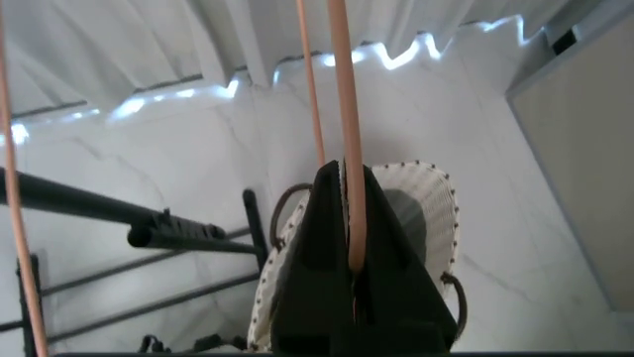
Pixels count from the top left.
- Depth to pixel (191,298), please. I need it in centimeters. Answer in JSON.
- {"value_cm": 100.3}
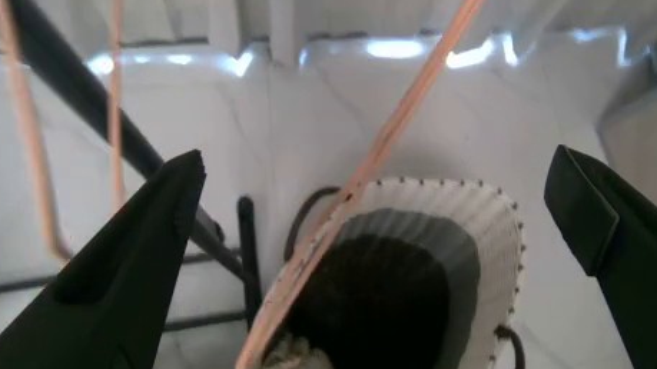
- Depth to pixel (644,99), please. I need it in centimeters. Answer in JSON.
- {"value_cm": 114.5}
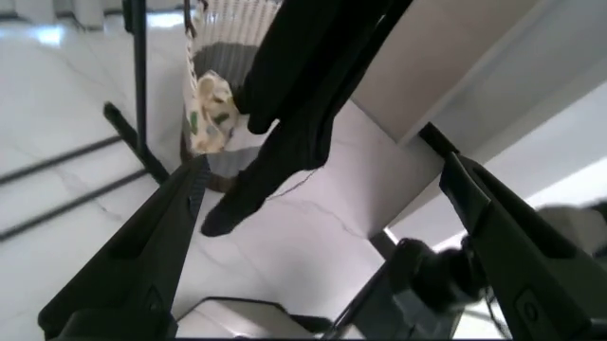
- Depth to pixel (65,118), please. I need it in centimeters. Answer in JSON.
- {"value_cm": 92.5}
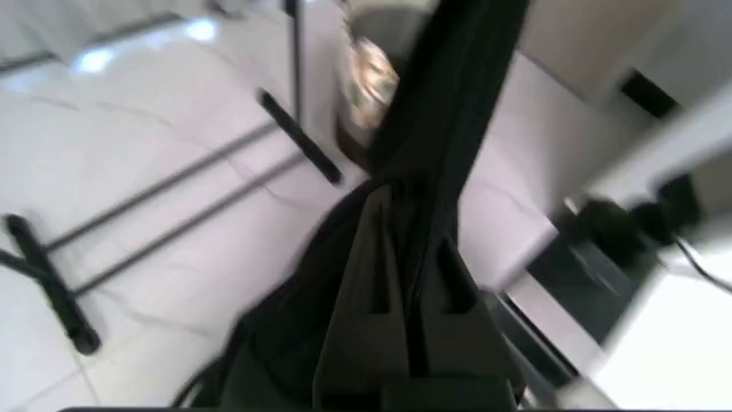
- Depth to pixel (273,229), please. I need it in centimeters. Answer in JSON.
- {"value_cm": 100.7}
